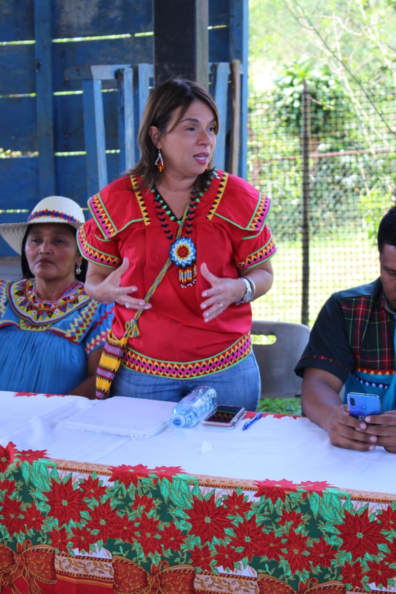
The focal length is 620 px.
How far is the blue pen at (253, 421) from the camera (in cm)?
186.2
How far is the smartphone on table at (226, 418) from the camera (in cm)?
188.0
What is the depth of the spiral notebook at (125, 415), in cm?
187.8
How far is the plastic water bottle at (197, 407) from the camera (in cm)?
187.7
